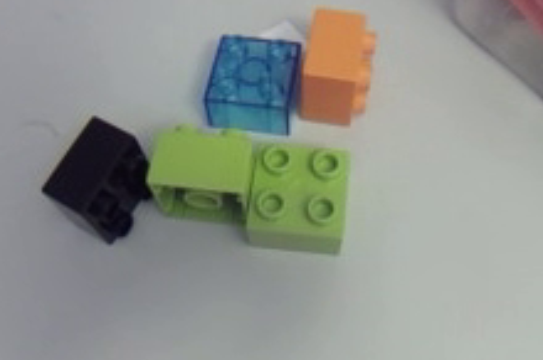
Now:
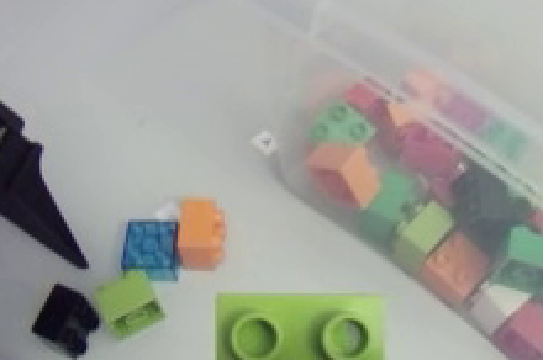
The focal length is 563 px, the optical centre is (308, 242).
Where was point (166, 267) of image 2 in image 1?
[276, 109]
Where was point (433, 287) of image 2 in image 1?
out of view
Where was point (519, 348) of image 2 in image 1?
out of view
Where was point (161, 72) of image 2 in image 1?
out of view
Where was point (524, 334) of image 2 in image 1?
out of view
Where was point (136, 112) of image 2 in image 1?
out of view
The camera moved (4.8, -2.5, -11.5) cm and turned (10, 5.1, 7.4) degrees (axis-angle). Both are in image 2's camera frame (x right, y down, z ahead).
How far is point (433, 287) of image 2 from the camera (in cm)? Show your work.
In image 1: out of view, so can't triangulate
Estimated depth: about 31.9 cm
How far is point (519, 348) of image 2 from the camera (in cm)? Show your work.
In image 1: out of view, so can't triangulate
Estimated depth: about 29.6 cm
